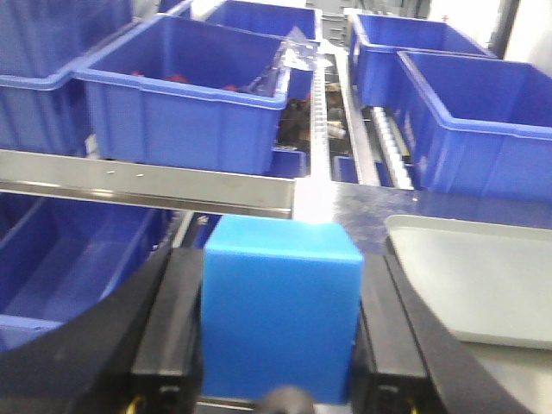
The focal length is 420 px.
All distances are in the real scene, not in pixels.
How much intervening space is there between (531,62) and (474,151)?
32.54 inches

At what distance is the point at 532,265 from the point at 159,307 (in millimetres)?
607

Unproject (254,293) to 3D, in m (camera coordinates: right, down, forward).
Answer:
(-0.002, 0.023, 0.092)

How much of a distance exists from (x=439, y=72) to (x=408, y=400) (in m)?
1.124

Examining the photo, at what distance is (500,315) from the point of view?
471mm

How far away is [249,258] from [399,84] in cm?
108.1

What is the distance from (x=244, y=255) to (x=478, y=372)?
0.048m

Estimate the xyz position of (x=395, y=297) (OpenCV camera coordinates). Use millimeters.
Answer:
(30, 26, 101)

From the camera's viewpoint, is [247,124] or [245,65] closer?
[247,124]

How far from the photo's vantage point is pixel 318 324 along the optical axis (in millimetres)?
96

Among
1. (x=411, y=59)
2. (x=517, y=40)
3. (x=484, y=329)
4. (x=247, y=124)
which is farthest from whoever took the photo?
(x=517, y=40)

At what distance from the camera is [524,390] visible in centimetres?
38.6

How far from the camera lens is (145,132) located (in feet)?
2.414

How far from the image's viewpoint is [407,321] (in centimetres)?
9.3

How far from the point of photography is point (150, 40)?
0.973m

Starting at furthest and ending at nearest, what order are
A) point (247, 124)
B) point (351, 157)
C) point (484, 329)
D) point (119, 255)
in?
point (119, 255) → point (351, 157) → point (247, 124) → point (484, 329)

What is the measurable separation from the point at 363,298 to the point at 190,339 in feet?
0.132

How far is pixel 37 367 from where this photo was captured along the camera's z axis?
0.213 ft

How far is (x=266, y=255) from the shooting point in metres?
0.089

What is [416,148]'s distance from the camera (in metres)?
0.884

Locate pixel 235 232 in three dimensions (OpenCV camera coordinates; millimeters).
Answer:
(-7, 10, 99)

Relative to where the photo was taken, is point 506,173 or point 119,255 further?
point 119,255

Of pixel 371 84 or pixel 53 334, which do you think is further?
pixel 371 84
